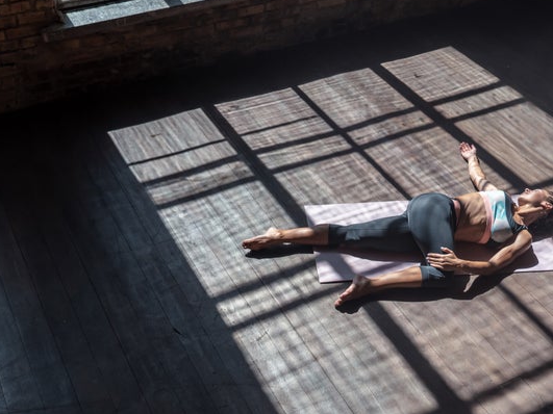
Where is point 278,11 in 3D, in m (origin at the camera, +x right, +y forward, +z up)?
(0.02, 5.91, 1.39)

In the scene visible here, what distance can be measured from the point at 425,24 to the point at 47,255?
143 inches

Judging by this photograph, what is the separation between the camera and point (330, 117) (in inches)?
213

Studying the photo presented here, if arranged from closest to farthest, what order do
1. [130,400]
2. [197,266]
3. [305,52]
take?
[130,400]
[197,266]
[305,52]

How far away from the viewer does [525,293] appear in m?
4.15

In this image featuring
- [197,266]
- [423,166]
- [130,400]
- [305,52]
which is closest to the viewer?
[130,400]

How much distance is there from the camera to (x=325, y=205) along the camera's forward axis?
4662 mm

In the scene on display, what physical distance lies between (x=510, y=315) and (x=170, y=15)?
295cm

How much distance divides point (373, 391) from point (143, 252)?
144 cm

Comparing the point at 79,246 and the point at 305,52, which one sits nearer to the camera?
the point at 79,246

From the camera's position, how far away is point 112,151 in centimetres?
506

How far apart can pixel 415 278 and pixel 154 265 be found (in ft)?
4.34

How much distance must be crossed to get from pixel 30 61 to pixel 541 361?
3.51m

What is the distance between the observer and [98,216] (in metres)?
4.54

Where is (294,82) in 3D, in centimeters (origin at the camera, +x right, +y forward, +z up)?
(12, 575, 86)

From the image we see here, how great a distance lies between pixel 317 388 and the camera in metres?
3.66

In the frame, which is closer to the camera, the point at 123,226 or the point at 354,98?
the point at 123,226

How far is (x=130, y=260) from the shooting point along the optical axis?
4.28m

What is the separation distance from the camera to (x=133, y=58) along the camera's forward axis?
5570 millimetres

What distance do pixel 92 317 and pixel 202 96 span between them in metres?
2.11

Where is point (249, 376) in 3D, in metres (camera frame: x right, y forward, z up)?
(-0.12, 3.71, -0.76)

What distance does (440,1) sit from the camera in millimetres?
6556
